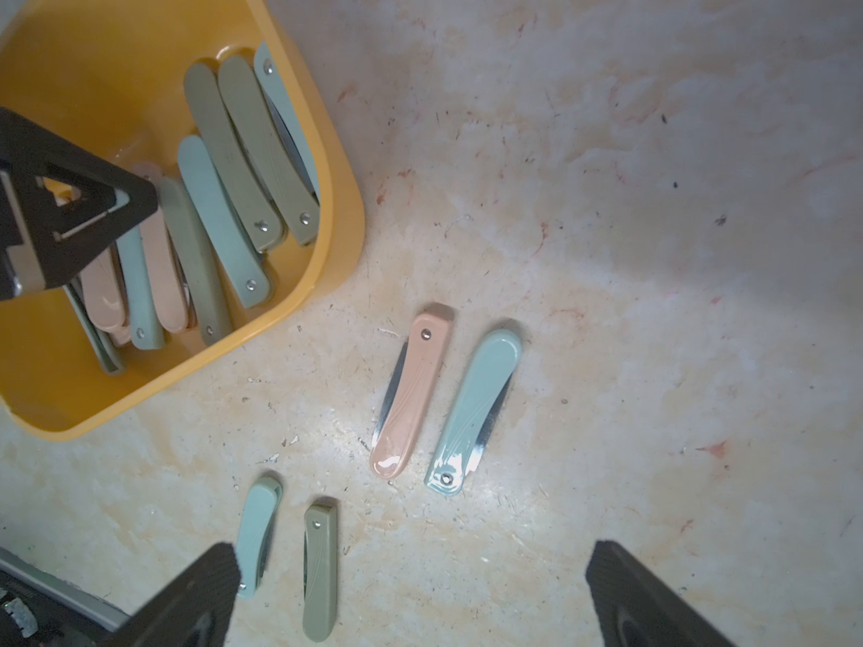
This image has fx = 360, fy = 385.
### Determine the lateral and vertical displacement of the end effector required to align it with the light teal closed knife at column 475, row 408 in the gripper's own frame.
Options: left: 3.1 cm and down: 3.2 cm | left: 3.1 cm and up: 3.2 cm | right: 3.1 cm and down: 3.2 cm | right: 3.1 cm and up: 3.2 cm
right: 3.1 cm and down: 3.2 cm

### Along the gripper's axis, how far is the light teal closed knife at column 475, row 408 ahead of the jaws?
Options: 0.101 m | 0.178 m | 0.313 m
0.101 m

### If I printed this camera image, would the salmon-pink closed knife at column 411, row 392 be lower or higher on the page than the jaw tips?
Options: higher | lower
higher

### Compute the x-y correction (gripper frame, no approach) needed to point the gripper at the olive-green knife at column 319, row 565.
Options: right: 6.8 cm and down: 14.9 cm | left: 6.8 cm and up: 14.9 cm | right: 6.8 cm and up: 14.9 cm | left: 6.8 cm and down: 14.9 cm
left: 6.8 cm and down: 14.9 cm

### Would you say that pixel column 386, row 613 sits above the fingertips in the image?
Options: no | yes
no

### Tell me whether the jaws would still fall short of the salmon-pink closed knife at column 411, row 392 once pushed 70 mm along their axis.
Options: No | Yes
Yes

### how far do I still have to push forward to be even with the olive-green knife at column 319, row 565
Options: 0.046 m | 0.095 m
0.095 m

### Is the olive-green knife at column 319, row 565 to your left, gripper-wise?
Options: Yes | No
Yes

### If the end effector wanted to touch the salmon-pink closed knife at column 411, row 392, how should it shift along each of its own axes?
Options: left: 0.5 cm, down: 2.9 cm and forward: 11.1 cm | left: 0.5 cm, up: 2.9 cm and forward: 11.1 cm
left: 0.5 cm, down: 2.9 cm and forward: 11.1 cm

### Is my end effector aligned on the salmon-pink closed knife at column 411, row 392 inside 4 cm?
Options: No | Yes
Yes

